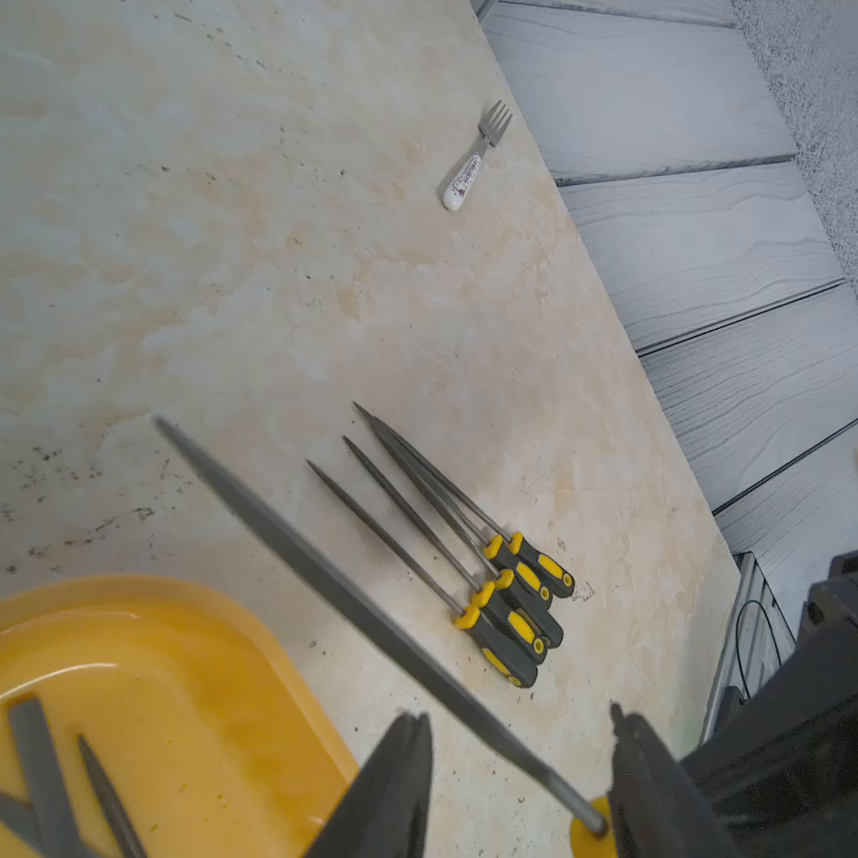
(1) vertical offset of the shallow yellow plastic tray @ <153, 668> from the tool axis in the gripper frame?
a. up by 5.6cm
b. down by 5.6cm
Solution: b
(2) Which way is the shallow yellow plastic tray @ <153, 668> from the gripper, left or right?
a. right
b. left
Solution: b
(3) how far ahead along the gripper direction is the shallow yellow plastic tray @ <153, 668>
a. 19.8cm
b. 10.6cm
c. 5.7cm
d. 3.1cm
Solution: c
